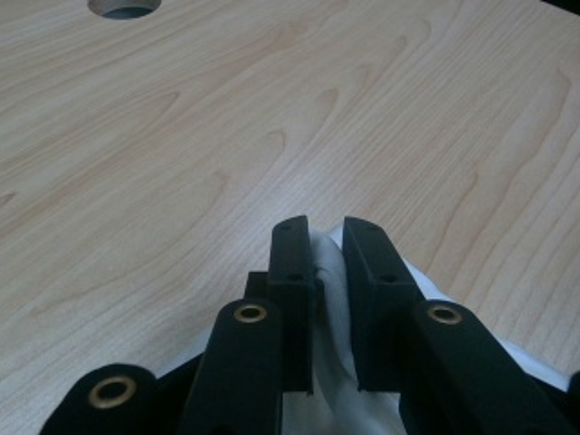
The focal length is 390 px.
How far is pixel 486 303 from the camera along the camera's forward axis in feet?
0.537

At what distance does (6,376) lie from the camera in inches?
5.22

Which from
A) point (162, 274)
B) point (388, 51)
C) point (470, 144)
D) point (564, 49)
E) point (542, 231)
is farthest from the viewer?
point (564, 49)

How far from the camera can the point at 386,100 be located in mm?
235

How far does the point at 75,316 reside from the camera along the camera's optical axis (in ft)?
0.480

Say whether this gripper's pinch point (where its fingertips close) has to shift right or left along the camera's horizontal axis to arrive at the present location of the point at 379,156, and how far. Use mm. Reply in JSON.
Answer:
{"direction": "right", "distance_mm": 39}

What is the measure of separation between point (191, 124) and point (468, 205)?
0.148m

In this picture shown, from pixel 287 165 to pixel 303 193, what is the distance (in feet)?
0.061

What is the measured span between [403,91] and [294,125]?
7.7 cm

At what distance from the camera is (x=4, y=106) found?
0.678ft

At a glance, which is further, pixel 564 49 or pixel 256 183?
pixel 564 49

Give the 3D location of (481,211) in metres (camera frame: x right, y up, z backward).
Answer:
(0.093, 0.003, -0.192)

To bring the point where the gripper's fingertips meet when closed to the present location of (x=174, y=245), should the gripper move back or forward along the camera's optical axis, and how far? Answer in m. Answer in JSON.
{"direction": "forward", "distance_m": 0.054}

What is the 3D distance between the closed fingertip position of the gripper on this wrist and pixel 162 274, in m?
0.077

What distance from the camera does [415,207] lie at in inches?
7.47

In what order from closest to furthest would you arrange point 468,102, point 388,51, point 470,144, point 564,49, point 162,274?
1. point 162,274
2. point 470,144
3. point 468,102
4. point 388,51
5. point 564,49

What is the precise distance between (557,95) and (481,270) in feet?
0.516

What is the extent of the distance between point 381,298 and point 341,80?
19.5cm

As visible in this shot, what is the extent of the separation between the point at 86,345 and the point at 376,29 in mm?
264

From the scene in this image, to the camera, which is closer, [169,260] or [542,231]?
[169,260]

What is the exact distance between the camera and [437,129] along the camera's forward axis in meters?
0.224

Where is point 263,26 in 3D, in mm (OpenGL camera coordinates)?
(-18, 132, -270)

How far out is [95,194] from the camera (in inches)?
7.02

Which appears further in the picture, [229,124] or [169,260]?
[229,124]

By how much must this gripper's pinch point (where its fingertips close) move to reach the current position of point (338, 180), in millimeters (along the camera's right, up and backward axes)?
(15, 26, -82)

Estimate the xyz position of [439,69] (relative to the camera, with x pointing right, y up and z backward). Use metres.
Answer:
(0.098, 0.097, -0.258)

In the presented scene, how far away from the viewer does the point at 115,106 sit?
0.213m
